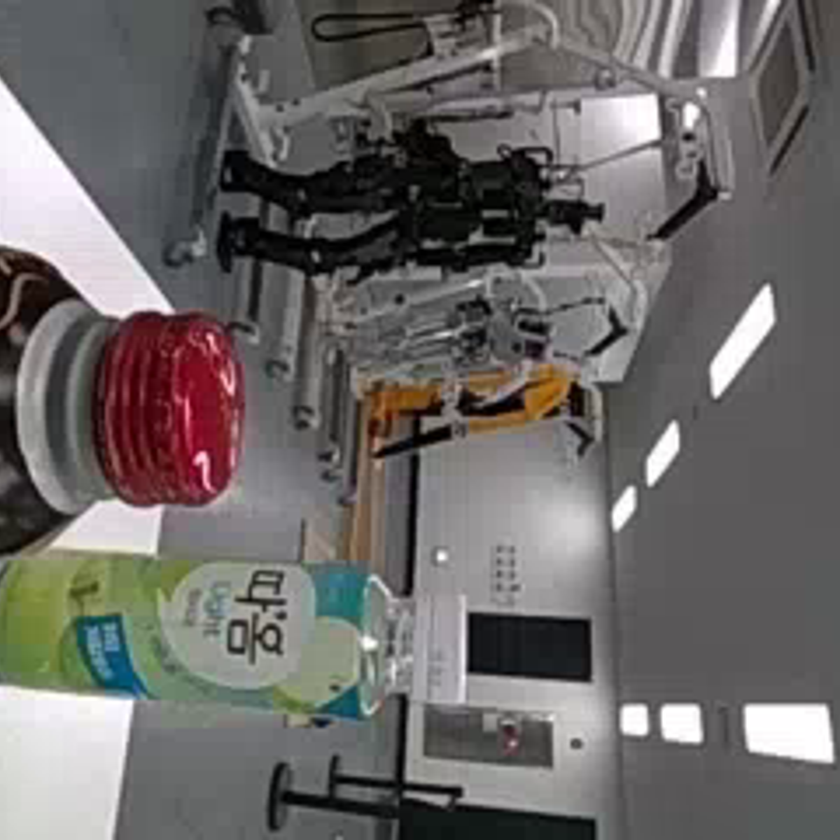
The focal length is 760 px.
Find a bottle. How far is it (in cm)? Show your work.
Pixel: (281, 638)
Endpoints: (220, 703), (233, 560)
Apparent span = √((233 - 220)² + (703 - 560)²) = 144 px
Actual span ≈ 5.1 cm
Depth = focal length · actual span / apparent span = 760 · 5.1 / 144 = 26.9 cm
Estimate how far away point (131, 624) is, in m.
0.271
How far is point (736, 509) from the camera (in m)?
5.120
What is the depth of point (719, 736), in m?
5.221
